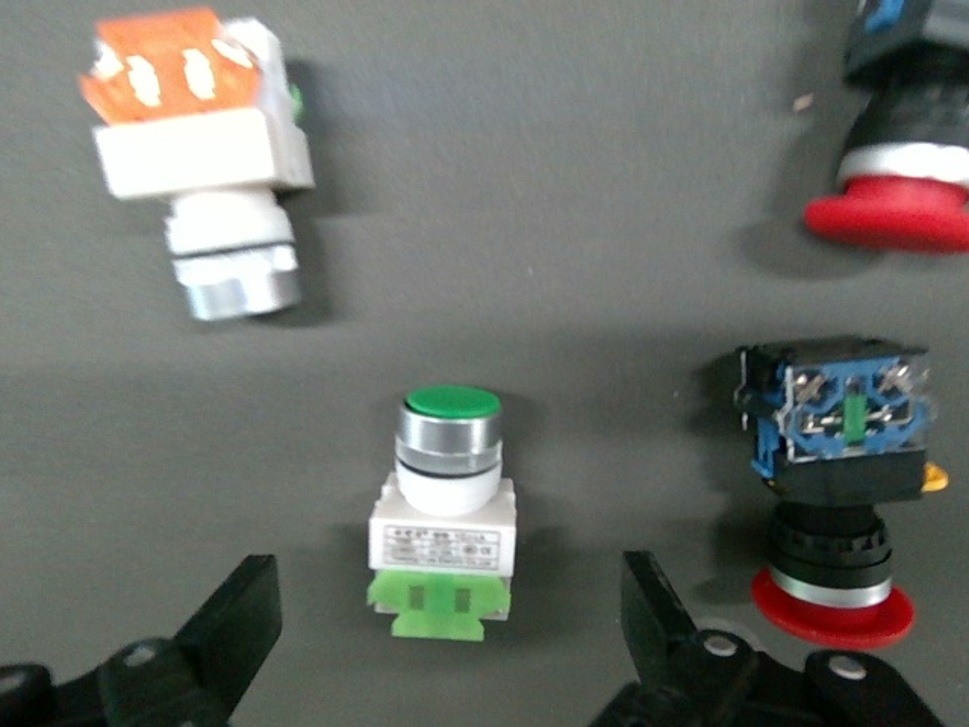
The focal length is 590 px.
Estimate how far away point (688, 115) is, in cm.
14.8
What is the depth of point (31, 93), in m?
0.15
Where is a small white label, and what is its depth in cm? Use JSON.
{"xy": [409, 546], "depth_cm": 14.8}
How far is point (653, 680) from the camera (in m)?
0.11
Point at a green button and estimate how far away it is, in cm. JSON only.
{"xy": [445, 402], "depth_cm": 15.1}
